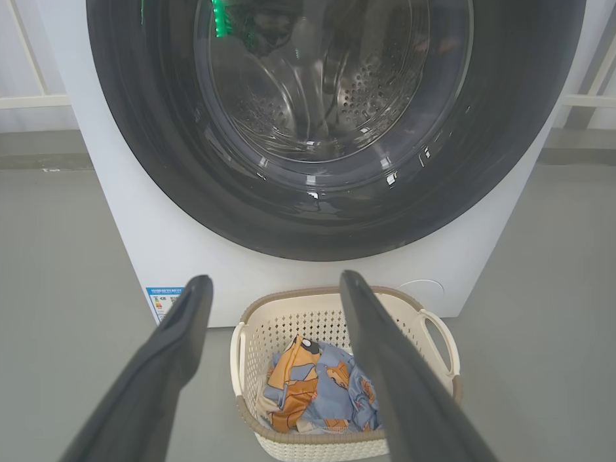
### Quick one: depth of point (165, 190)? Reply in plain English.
371 mm, roughly.

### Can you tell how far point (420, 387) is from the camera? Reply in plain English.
I'd estimate 73 mm.

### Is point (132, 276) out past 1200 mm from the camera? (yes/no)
no

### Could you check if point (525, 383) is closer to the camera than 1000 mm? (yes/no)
yes

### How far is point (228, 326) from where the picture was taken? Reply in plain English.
I'd say 591 mm.

